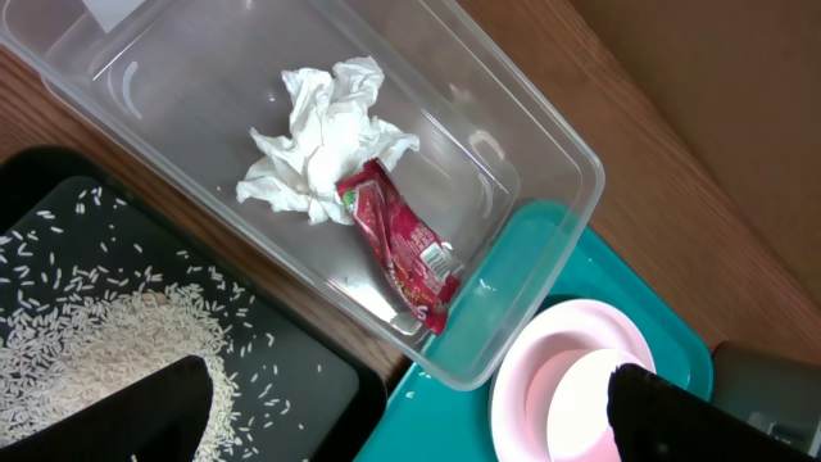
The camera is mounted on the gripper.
In the approach direction, what's the distance between the fingertips and the white tissue at <321, 141>? (in m) A rough figure will do. Digits only. 0.20
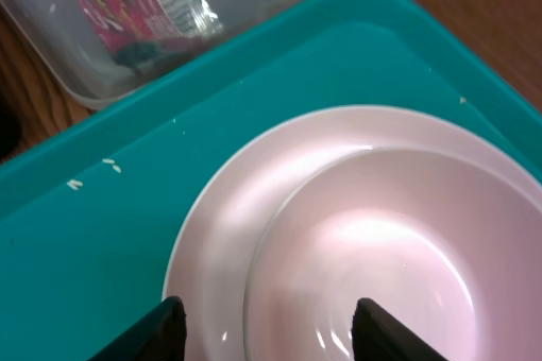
In the approach direction, what's the distance between the fingertips and the pale pink round bowl at <410, 264>? (in m) A rough figure will do. Digits only. 0.06
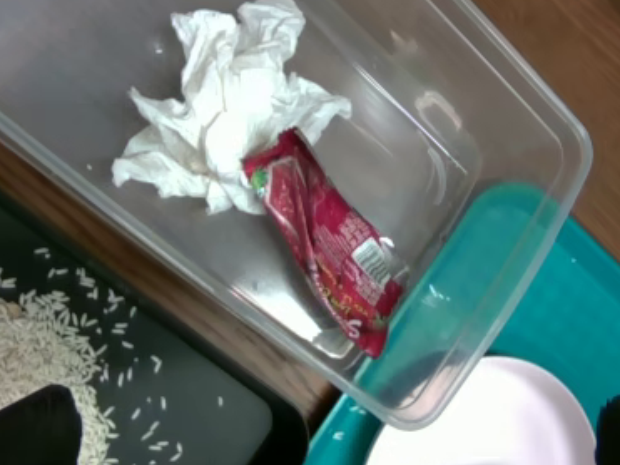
In the approach direction, what's the distance between the fingertips and the tub at <538, 139>? (in m) A rough figure will do. Digits only. 0.23
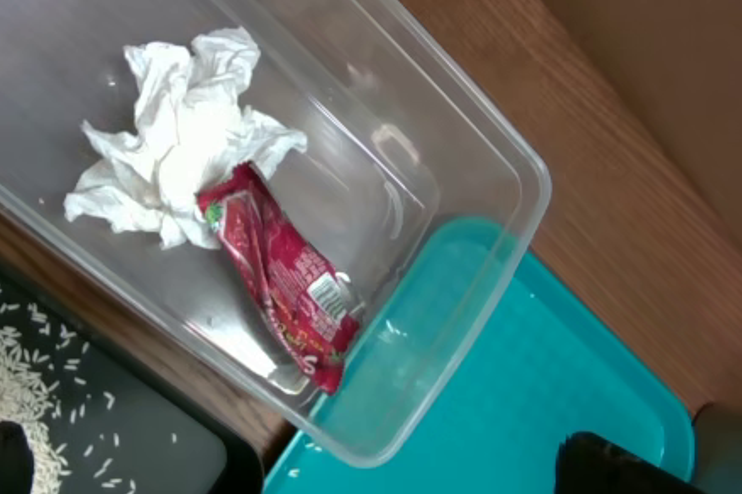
In the approach direction, what's the distance between the fingertips and the black tray at <143, 444>? (in m) A rough figure will do. Digits only. 0.16
